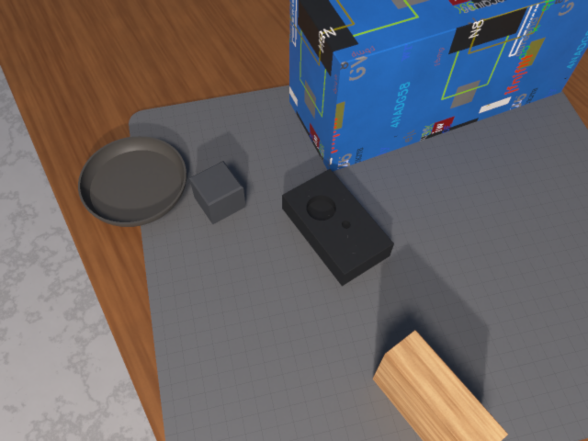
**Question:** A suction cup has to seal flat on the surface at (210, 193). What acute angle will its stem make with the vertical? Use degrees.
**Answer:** 0 deg

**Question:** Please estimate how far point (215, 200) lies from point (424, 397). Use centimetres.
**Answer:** 21 cm

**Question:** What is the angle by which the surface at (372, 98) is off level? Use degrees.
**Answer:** 90 deg

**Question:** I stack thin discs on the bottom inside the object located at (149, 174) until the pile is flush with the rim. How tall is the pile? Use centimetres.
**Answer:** 1 cm

